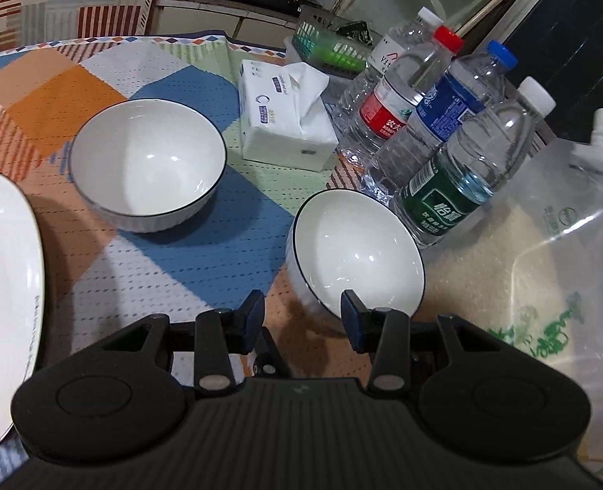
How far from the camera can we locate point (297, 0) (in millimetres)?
953

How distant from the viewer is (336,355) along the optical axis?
0.24 m

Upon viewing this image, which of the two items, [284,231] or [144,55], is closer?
[284,231]

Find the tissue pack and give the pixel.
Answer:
[284,113]

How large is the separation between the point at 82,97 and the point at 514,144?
1.440 ft

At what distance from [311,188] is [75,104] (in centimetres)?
29.4

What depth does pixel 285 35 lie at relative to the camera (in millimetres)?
1050

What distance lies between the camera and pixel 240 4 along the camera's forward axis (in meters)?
0.88

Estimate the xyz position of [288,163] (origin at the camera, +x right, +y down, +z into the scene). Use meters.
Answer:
(-0.014, -0.087, 0.311)

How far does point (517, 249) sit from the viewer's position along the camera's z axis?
0.17 metres

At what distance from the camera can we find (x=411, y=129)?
0.889 ft

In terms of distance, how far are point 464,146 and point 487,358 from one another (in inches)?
7.97

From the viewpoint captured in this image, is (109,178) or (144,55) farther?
(144,55)

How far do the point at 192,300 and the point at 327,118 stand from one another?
23.0 centimetres

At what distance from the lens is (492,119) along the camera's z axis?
0.19 meters

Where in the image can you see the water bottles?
(455, 177)

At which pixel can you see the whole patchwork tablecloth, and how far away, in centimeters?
(201,236), 23.8 centimeters

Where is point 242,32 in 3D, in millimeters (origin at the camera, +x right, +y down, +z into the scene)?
(-243, -870, 978)

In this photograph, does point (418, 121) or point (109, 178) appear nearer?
point (109, 178)

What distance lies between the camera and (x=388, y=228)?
25.8cm

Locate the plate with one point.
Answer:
[2,300]
